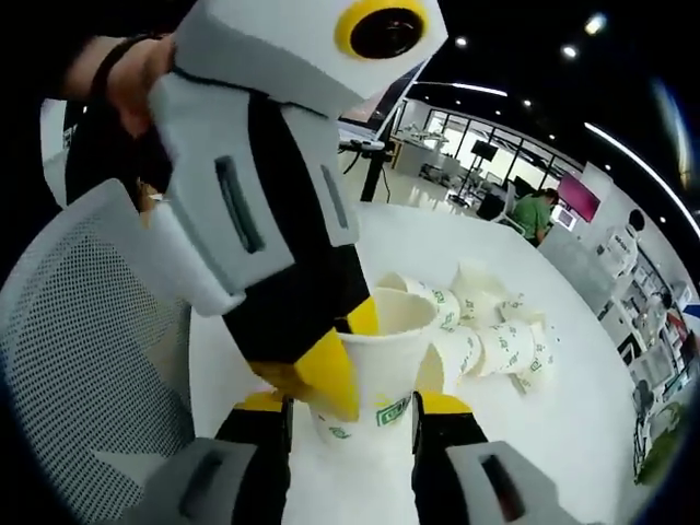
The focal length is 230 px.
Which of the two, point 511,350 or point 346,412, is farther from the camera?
point 511,350

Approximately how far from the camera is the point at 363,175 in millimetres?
3582

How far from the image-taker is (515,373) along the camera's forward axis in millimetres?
229

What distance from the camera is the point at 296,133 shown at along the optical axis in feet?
0.225

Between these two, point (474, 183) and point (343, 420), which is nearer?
point (343, 420)

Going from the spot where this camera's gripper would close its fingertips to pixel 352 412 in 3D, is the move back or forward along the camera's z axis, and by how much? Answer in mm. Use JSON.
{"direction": "back", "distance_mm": 44}

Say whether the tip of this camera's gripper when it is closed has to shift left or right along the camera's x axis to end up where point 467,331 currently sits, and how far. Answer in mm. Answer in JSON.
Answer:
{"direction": "right", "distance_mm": 108}

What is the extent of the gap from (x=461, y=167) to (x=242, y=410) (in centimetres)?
581.5

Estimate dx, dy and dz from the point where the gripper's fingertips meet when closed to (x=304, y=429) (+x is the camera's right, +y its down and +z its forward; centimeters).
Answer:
(-4.9, 6.6, 3.1)

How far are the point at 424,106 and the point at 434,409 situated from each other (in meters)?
6.762

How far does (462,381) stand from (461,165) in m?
5.685

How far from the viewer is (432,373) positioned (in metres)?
0.168

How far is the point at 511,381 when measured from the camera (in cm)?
24.0

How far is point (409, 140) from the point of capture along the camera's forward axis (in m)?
4.162

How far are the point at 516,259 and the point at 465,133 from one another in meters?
5.709

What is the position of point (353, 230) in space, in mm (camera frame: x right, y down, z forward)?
(1, -22, 96)

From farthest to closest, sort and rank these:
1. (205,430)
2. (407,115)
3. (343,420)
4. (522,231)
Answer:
(407,115) > (522,231) > (205,430) > (343,420)

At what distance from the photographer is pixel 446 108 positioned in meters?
4.361

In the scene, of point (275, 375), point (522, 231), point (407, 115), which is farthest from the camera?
point (407, 115)

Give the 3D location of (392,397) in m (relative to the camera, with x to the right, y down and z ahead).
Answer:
(0.018, 0.052, 0.093)

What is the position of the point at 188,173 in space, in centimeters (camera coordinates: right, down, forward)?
(-3.7, -2.5, 3.8)

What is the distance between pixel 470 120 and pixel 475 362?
6393 millimetres

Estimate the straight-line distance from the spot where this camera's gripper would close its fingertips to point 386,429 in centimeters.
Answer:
3.4

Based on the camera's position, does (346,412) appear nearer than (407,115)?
Yes

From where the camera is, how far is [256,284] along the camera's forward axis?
5.3 cm

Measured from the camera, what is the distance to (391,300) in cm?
13.3

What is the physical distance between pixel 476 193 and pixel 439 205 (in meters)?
1.494
